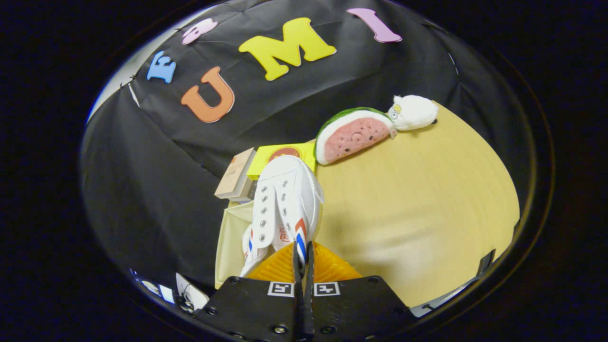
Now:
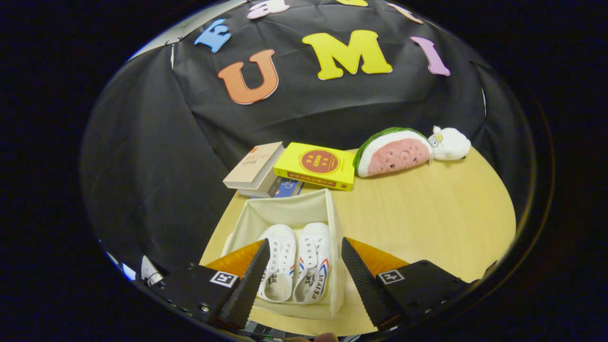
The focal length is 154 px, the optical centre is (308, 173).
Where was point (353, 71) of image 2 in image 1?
[297, 63]
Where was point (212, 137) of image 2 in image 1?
[198, 156]
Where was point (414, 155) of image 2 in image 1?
[369, 134]
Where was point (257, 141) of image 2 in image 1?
[236, 151]
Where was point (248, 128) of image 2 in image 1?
[225, 141]
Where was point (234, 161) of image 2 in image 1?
[225, 171]
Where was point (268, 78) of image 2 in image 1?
[224, 93]
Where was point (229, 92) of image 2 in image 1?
[196, 115]
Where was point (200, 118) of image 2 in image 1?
[182, 144]
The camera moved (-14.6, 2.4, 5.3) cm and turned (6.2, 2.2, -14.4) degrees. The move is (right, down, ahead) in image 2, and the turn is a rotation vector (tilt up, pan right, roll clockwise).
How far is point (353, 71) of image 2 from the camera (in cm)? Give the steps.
Same point in image 1: (297, 63)
Lens distortion: too large to triangulate
Depth ≈ 52.1 cm
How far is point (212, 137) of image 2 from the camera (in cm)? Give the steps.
Same point in image 1: (198, 156)
Lens distortion: too large to triangulate
Depth ≈ 78.8 cm
